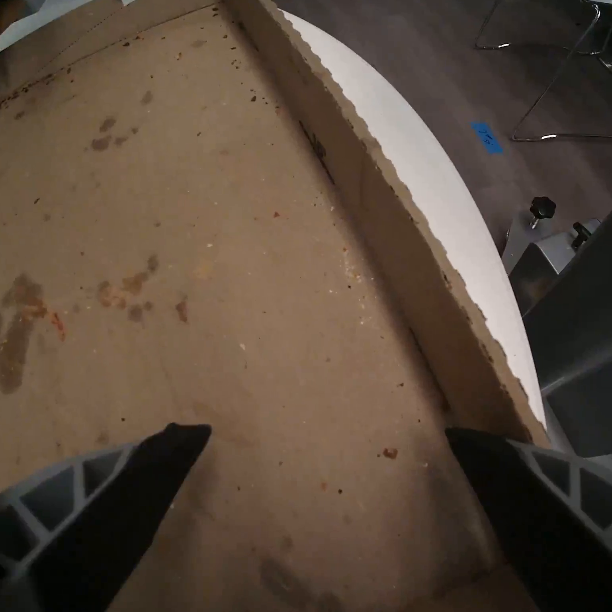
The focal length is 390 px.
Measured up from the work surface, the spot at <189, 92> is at 0 mm.
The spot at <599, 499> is 70 mm above the work surface.
